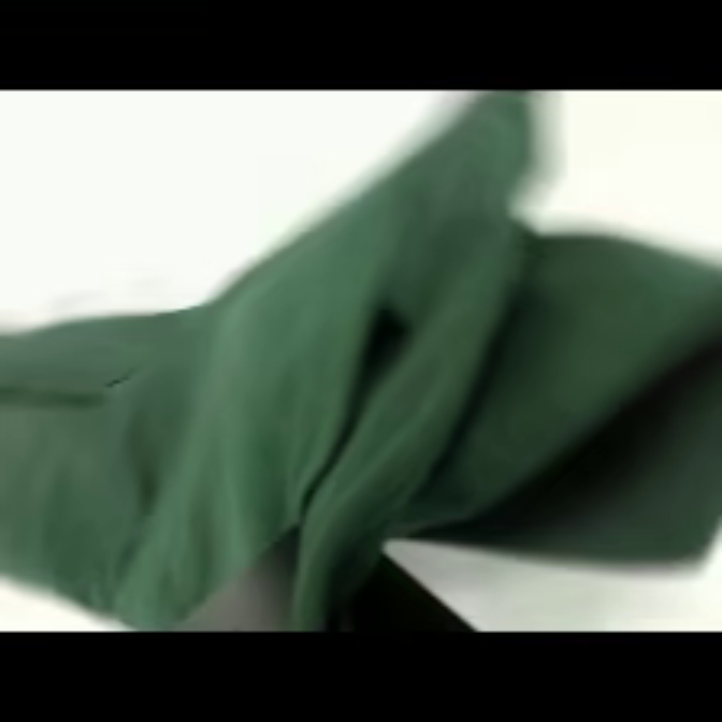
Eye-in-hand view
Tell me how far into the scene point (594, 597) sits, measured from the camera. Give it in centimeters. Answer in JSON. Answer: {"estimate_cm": 21}
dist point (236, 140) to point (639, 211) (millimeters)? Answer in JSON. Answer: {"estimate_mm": 151}
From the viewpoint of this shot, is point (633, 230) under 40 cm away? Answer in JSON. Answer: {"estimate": true}
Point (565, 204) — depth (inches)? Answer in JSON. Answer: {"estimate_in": 8}
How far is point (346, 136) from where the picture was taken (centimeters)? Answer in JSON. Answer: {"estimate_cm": 25}
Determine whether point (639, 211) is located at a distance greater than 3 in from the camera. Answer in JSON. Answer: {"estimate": true}
